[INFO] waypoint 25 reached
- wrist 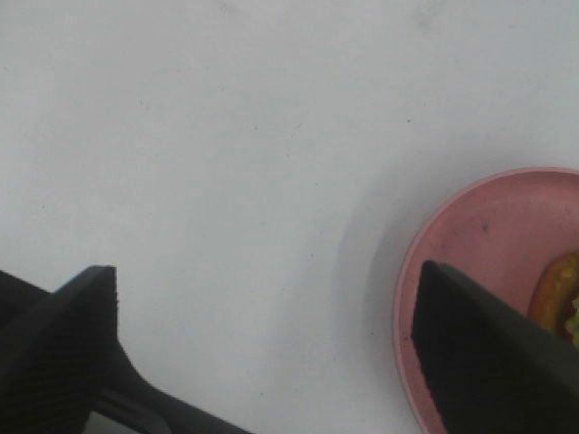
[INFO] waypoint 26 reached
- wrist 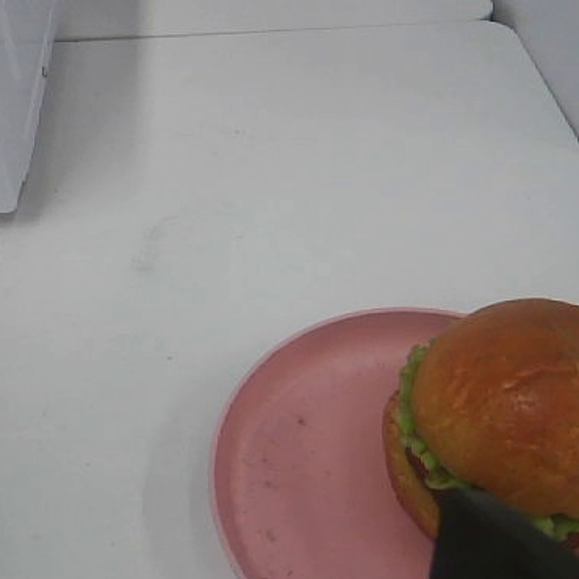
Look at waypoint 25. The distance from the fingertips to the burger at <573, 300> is 235 mm.
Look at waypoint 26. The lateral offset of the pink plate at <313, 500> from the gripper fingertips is 57 mm to the right.
